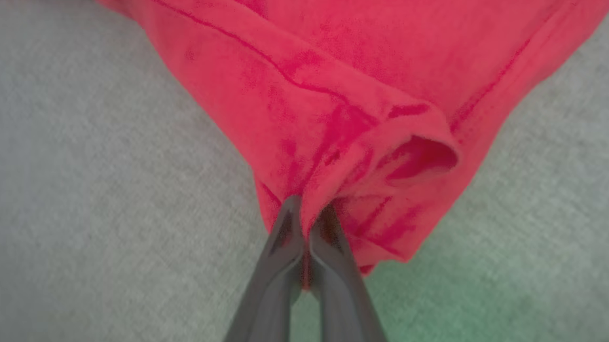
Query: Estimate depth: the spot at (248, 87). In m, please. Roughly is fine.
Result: I'd estimate 0.12 metres.
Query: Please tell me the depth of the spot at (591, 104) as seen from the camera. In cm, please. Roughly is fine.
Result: About 11 centimetres.
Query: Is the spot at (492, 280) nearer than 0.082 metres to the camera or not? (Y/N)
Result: N
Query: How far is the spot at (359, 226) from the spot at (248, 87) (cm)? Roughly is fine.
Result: That's roughly 6 centimetres.
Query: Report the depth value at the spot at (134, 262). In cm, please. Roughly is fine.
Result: Close to 12 centimetres.
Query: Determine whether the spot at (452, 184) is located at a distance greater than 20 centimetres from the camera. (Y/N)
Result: N
